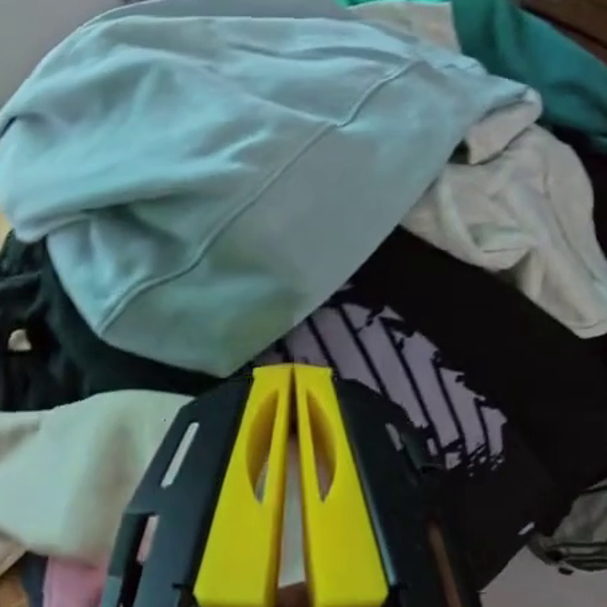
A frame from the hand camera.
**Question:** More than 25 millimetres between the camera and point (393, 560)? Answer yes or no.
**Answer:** yes

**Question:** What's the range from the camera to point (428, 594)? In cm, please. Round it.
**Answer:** Point (428, 594) sits about 5 centimetres away.

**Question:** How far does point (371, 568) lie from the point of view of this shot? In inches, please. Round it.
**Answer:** Looks like 2 inches.

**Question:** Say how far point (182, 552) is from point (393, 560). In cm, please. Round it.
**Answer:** Approximately 4 centimetres.

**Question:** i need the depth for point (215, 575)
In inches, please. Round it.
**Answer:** About 2 inches from the camera.

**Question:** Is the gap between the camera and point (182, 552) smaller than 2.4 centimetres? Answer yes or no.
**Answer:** no

